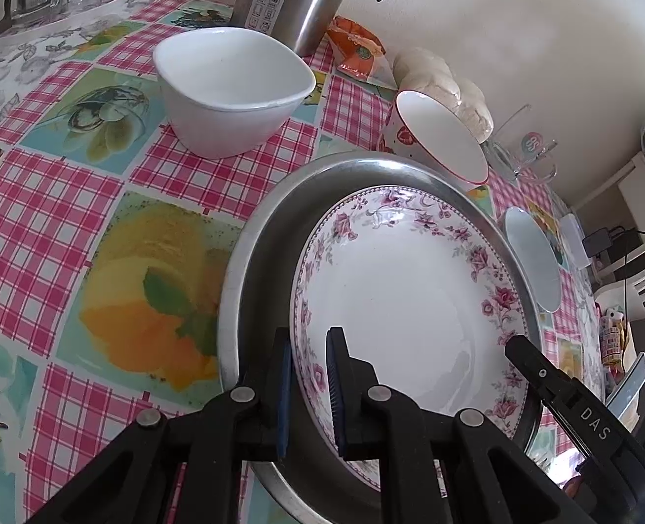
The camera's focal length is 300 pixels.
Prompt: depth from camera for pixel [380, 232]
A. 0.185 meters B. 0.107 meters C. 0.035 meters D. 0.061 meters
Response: A. 0.185 meters

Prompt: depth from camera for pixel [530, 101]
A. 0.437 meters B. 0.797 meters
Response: A. 0.437 meters

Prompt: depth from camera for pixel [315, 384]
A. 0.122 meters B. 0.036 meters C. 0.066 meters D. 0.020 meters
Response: A. 0.122 meters

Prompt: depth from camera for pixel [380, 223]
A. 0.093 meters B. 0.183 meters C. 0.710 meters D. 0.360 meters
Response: B. 0.183 meters

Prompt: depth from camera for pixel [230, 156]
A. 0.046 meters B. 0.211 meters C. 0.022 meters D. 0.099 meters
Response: B. 0.211 meters

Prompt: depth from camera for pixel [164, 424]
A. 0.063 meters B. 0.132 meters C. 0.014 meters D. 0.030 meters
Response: A. 0.063 meters

